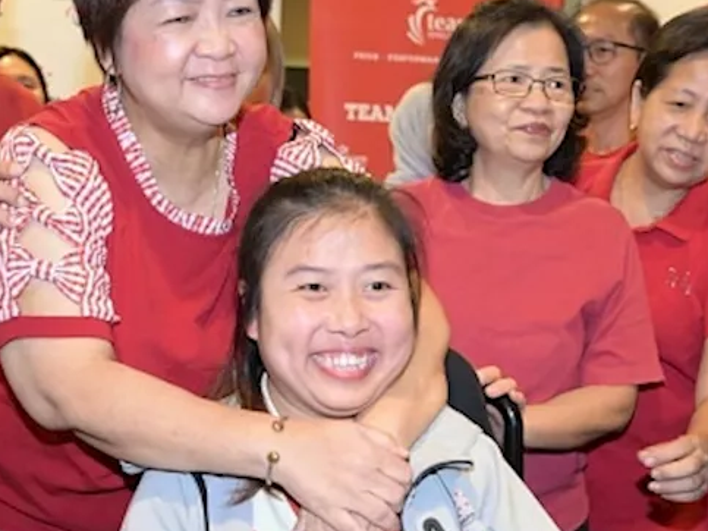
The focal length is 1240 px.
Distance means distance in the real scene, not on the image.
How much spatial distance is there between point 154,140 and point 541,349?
0.79 metres

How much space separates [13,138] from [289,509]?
58 centimetres

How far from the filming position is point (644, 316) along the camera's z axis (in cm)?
213

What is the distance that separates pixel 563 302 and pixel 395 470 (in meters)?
0.81

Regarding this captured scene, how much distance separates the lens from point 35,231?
1489 mm

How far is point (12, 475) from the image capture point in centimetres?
177

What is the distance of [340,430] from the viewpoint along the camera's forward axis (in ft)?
4.55

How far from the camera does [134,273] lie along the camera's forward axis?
1611 mm

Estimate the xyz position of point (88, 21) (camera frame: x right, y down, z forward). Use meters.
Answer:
(-0.34, -0.31, 1.60)

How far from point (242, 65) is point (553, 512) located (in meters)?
0.98

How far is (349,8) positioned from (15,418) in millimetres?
3602

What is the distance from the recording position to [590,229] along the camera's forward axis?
7.09 feet

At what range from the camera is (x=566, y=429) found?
1.99 m

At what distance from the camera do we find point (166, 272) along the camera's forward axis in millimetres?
1641

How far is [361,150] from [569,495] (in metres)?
3.16

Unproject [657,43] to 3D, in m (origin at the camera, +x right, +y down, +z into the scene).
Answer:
(0.60, -0.44, 2.49)

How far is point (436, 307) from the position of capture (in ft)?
5.60

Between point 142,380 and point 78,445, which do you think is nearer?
point 142,380

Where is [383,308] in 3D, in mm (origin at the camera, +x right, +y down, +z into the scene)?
(37, 54, 1533)
